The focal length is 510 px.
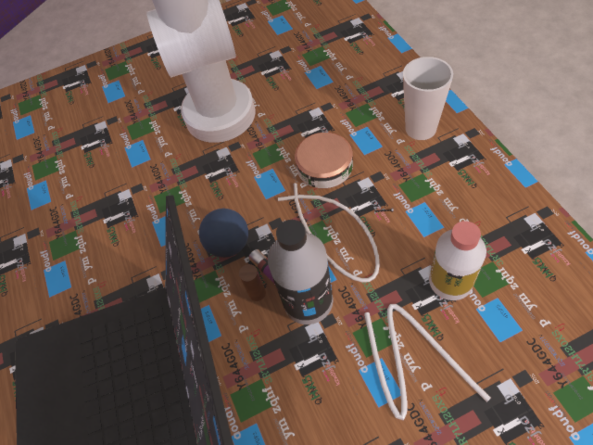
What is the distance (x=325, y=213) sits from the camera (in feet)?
2.389

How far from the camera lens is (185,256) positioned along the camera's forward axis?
19.57 inches

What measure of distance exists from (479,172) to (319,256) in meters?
0.326

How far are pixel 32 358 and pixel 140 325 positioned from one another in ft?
0.461

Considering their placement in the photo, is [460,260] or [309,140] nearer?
[460,260]

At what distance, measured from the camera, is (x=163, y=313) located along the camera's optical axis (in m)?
0.663

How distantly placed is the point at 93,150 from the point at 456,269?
24.06 inches

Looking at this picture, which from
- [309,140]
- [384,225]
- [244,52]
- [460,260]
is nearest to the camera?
[460,260]

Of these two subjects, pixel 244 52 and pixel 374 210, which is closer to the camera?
pixel 374 210

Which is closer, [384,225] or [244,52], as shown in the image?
[384,225]

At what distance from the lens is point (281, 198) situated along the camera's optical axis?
0.745 m

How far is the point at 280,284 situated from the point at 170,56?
0.349 metres

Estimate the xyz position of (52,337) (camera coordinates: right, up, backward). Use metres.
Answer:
(-0.316, -0.150, -0.664)

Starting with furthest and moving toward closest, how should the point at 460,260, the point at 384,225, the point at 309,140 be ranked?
1. the point at 309,140
2. the point at 384,225
3. the point at 460,260

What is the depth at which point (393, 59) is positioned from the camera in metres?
0.877

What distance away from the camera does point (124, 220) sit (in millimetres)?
765

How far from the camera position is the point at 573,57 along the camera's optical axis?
6.795ft

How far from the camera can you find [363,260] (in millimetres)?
681

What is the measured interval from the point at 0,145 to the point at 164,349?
1.679 feet

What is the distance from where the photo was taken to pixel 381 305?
646 mm

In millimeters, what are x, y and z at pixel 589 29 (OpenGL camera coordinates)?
(1247, 821, -2147)

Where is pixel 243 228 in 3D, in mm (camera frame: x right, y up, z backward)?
(-70, -8, -675)

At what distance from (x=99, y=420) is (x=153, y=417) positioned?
0.065 metres
